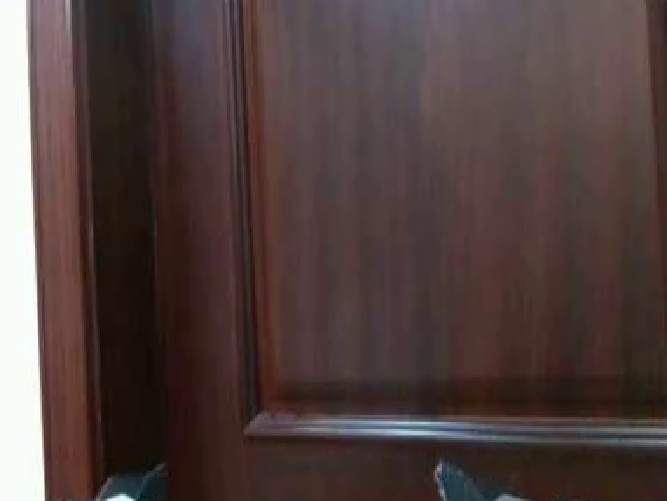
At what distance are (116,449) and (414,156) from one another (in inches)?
15.09

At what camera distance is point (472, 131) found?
0.52 m

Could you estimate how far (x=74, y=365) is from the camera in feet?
1.85

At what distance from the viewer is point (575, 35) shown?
19.21 inches

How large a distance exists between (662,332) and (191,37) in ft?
1.68

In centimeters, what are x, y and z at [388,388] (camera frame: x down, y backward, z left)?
(9.7, -54.0, -5.1)

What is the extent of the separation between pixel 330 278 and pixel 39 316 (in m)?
0.31

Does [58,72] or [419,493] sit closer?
[419,493]

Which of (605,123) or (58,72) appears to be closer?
(605,123)

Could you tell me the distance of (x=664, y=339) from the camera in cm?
45.2

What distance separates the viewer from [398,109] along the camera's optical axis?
547 millimetres

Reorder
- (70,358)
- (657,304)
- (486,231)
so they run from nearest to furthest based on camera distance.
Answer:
(657,304) < (486,231) < (70,358)

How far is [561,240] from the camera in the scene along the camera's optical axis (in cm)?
48.6

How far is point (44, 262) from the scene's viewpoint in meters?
0.58

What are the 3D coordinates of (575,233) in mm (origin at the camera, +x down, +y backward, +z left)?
(-10, -481, -193)

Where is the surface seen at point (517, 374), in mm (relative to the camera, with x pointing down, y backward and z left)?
(79, -494, -154)

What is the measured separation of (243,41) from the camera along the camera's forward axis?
622 mm

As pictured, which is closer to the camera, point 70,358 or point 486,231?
point 486,231

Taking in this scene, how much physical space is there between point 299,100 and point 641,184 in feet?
1.01

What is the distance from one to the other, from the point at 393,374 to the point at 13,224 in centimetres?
46.5

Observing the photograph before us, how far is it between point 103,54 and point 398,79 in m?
0.32

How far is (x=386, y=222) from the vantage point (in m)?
0.55

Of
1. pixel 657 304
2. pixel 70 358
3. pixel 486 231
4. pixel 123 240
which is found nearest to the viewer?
pixel 657 304
